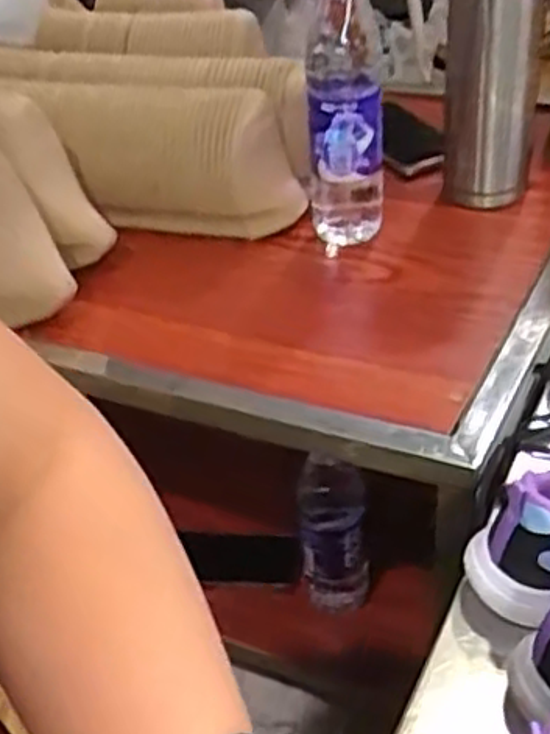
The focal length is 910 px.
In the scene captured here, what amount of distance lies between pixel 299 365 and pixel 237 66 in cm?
30.7

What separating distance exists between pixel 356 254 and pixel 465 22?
0.21m

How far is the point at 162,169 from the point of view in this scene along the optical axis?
899 millimetres

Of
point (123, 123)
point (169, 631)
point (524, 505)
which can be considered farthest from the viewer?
point (123, 123)

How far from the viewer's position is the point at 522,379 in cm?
68.9

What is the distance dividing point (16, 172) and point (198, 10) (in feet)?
0.98

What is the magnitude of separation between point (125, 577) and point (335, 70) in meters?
0.65

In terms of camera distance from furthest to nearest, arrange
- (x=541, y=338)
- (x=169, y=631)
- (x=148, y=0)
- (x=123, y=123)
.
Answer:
1. (x=148, y=0)
2. (x=123, y=123)
3. (x=541, y=338)
4. (x=169, y=631)

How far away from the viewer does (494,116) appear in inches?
33.61

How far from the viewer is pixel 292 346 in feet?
2.53

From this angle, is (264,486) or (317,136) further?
(264,486)

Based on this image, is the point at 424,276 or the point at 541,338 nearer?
the point at 541,338

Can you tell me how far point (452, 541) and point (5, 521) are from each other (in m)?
0.44

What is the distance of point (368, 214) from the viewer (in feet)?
2.94

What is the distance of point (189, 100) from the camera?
879mm

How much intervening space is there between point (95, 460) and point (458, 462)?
37.4cm

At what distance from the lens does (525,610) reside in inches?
20.68

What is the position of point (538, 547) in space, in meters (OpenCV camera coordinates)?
(0.148, 0.102, 0.504)

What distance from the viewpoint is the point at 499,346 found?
2.402 feet

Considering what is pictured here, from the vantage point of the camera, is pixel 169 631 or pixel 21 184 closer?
pixel 169 631

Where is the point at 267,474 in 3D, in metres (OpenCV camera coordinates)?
(-0.008, 0.117, 0.980)

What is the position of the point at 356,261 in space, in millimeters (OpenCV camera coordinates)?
(74, -92, 870)

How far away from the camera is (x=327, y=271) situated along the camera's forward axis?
0.87 m
